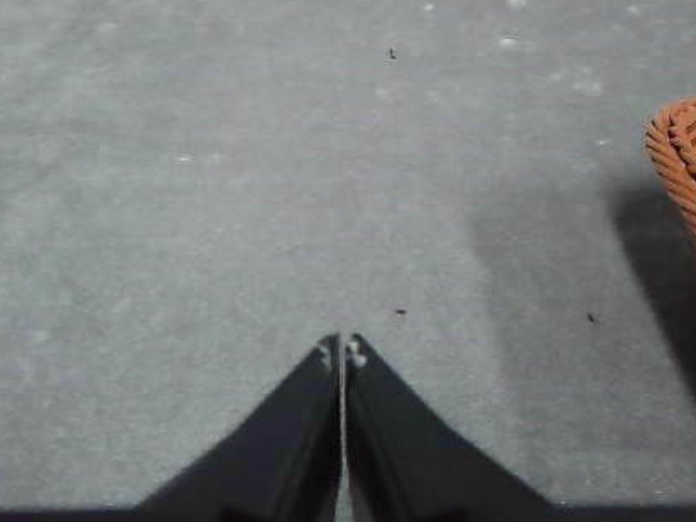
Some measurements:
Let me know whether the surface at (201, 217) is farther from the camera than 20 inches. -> Nope.
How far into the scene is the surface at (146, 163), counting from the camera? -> Roughly 401 millimeters from the viewpoint.
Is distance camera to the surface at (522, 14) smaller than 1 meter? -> Yep.
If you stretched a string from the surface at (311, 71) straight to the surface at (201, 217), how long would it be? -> approx 159 millimeters
